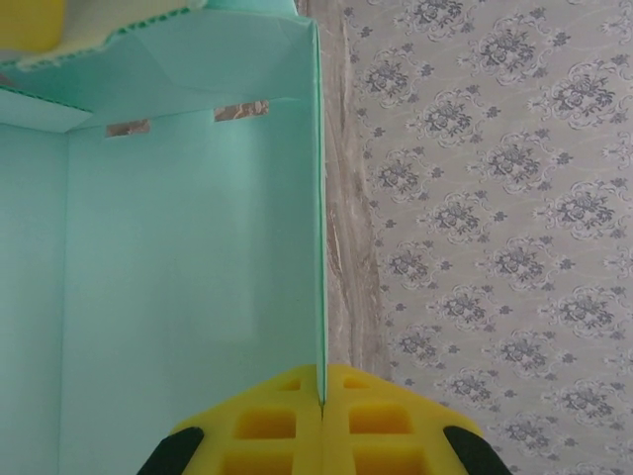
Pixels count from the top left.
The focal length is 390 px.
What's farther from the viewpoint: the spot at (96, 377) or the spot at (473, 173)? the spot at (473, 173)
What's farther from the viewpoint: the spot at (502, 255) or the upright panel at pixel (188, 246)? the spot at (502, 255)
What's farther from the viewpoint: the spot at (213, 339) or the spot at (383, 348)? the spot at (383, 348)
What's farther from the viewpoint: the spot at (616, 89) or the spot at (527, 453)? the spot at (527, 453)
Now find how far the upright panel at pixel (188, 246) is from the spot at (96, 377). 2.3 inches
